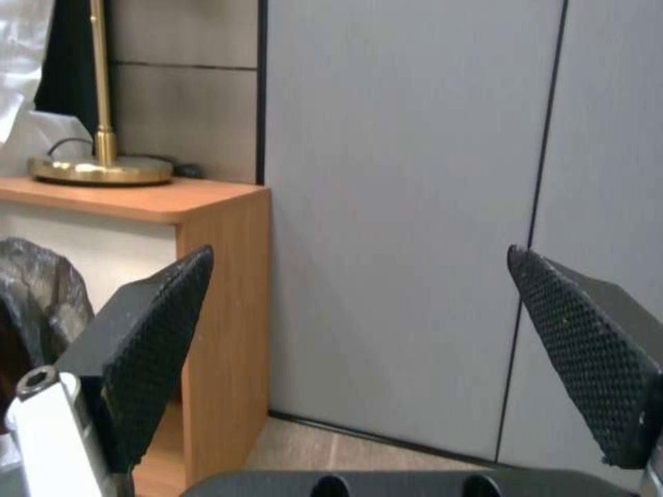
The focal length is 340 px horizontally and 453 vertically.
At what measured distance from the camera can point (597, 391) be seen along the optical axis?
0.081 metres

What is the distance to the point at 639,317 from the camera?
80mm

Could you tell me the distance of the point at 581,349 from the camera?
0.085m

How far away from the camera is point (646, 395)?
6.8cm

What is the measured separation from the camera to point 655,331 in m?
0.076

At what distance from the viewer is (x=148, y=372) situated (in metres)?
0.083

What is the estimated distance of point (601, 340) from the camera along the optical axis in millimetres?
79

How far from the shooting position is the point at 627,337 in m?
0.073

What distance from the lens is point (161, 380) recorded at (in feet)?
0.291
